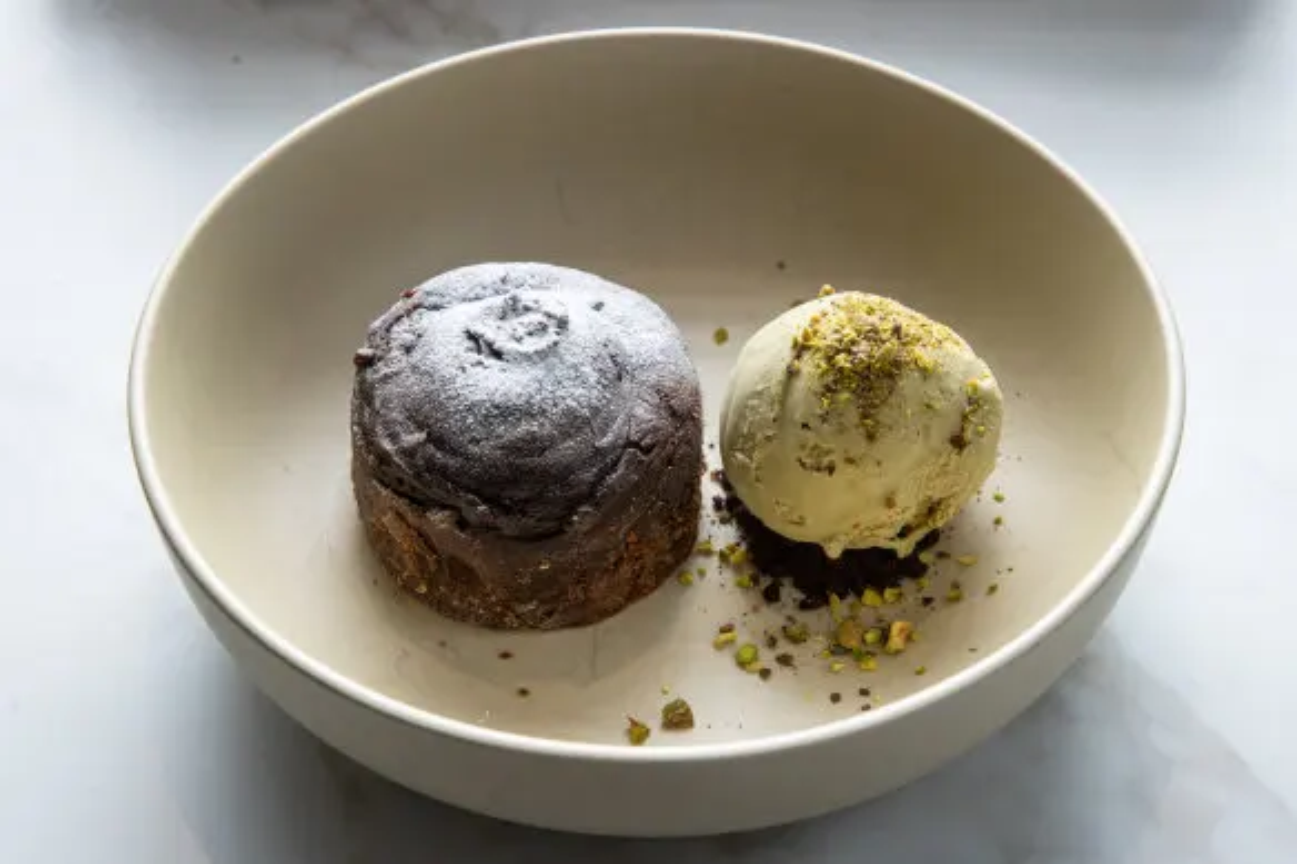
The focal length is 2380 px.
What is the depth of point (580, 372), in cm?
45.6
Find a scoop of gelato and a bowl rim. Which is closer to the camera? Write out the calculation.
Scoop of gelato: pixel (858, 423), depth ≈ 45.4 cm
Bowl rim: pixel (589, 747), depth ≈ 39.6 cm
Depths: 39.6 < 45.4
Closer to the camera: bowl rim
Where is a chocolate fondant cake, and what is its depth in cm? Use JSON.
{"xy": [525, 443], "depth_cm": 44.8}
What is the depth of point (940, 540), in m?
0.481
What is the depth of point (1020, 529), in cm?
48.1
